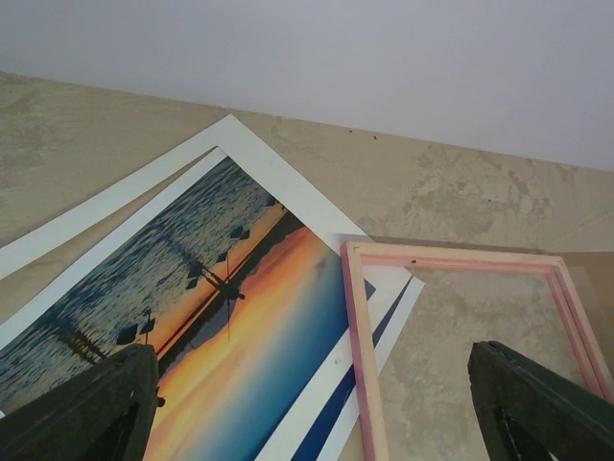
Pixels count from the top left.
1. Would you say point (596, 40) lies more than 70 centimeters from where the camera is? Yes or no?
No.
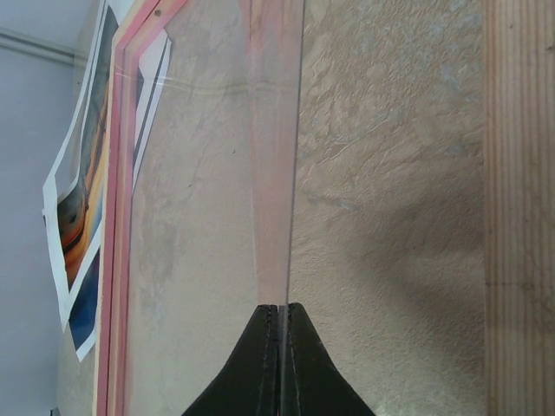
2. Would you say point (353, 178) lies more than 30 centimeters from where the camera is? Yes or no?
No.
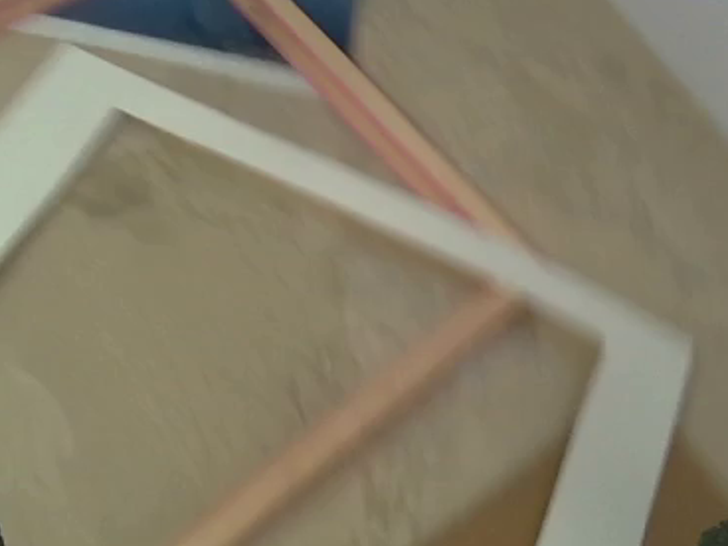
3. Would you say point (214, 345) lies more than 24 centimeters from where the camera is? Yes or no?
Yes.
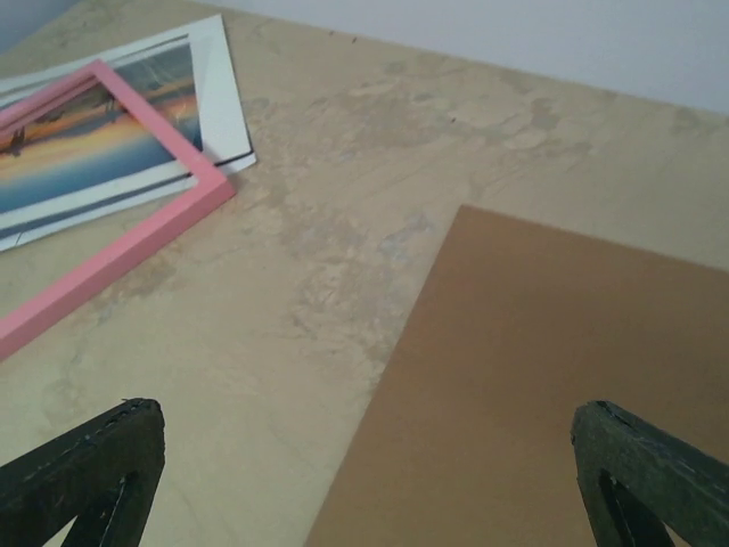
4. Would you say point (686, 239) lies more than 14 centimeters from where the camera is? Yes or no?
Yes.
